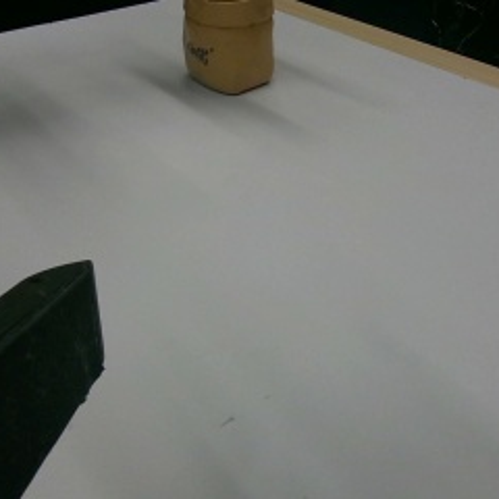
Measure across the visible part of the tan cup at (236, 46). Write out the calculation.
Physical span ~ 7.6 cm
Opposite edges: (184, 46), (271, 46)
Span in pixels = 271 - 184 = 87 px
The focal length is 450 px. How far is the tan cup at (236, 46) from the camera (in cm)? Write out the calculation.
Distance from the camera = focal length * physical span / span in pixels = 450 * 7.6 / 87 = 39.3 cm
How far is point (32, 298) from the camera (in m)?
0.074
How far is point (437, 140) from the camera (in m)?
0.344
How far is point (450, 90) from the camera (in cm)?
40.8
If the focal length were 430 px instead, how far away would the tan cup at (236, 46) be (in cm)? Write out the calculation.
Distance from the camera = focal length * physical span / span in pixels = 430 * 7.6 / 87 = 37.6 cm
